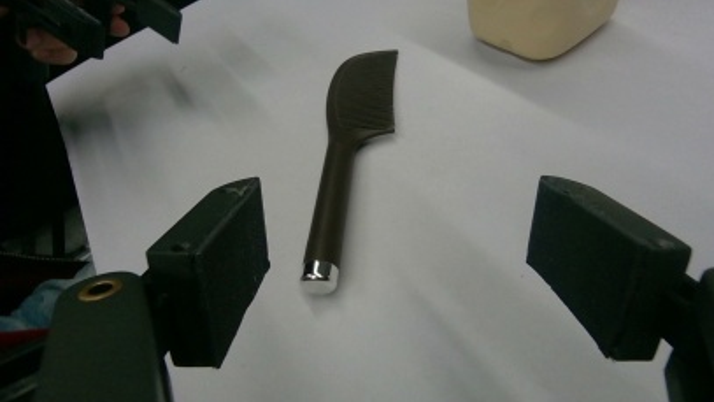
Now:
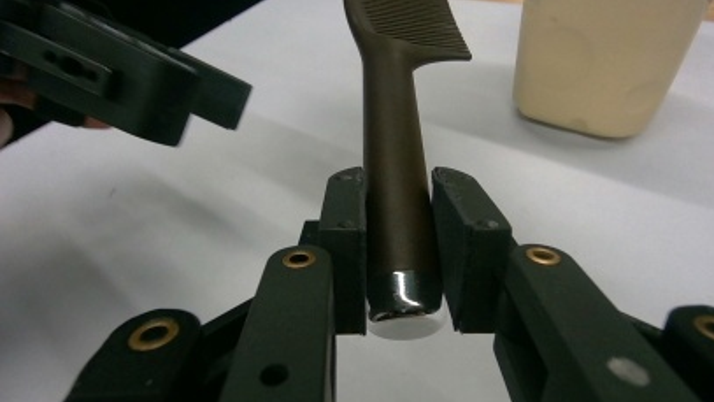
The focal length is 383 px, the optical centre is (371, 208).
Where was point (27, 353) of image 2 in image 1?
[120, 151]
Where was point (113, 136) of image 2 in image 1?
[195, 31]
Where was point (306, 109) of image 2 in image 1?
[324, 21]
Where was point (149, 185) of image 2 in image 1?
[206, 66]
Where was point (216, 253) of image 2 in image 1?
[228, 111]
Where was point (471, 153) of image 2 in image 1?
[421, 63]
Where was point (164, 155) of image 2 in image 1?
[221, 47]
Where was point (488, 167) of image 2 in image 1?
[427, 74]
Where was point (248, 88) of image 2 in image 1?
moved
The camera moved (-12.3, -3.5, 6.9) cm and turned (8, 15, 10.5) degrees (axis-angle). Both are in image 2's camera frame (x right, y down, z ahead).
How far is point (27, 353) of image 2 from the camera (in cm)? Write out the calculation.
In image 1: (120, 151)
Lens distortion: small
Without the rotation = (120, 151) rotated by (-8, -15, -10.5) degrees = (-59, 266)
Shift in y = 266 - 353 = -87 px
Pixels from centre = 266 - 208 = 58 px
Depth = (focal length * move down - pixels from centre * move ahead) / shift = (383 * (-3.5) - 58 * 6.9) / (-87) = (-1340.5 - 400.2) / (-87) = -1740.7 / (-87) = 20.0 cm
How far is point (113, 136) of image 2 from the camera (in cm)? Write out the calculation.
In image 1: (195, 31)
Lens distortion: small
Without the rotation = (195, 31) rotated by (-8, -15, -10.5) degrees = (37, 115)
Shift in x = 37 - 113 = -76 px
Pixels from centre = 37 - 371 = -334 px
Depth = (focal length * move right - pixels from centre * move ahead) / shift = (383 * (-12.3) - (-334) * 6.9) / (-76) = (-4710.9 - (-2304.6)) / (-76) = -2406.3 / (-76) = 31.7 cm
